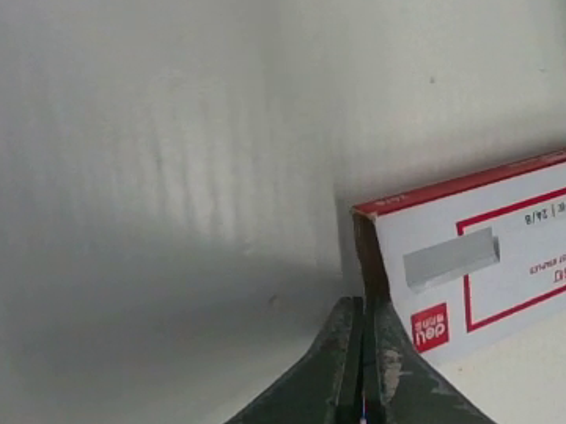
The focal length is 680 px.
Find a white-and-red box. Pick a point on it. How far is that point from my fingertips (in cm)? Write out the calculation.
Where the fingertips would meet: at (363, 312), depth ≈ 14.9 cm
White-and-red box: at (485, 247), depth ≈ 15.5 cm
Ahead = object depth - fingertip depth = 15.5 - 14.9 = 0.6 cm
Right of the fingertips ≈ 2.8 cm
Down from the fingertips ≈ -1.4 cm
Distance = √(ahead² + right² + down²) = √(0.6² + 2.8² + (-1.4)²) = 3.2 cm
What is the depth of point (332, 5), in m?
0.136
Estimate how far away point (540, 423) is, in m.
0.195
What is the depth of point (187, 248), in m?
0.130
